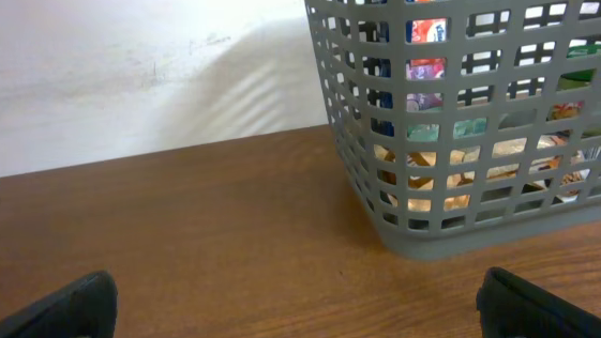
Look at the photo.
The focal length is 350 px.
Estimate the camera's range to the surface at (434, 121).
Somewhere near 22.7 cm.

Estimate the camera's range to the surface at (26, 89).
Somewhere near 54.7 cm.

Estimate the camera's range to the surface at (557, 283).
Somewhere near 28.4 cm.

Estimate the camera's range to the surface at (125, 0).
Somewhere near 50.5 cm.

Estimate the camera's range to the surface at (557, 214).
Somewhere near 31.8 cm.

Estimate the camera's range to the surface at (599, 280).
Somewhere near 28.1 cm.

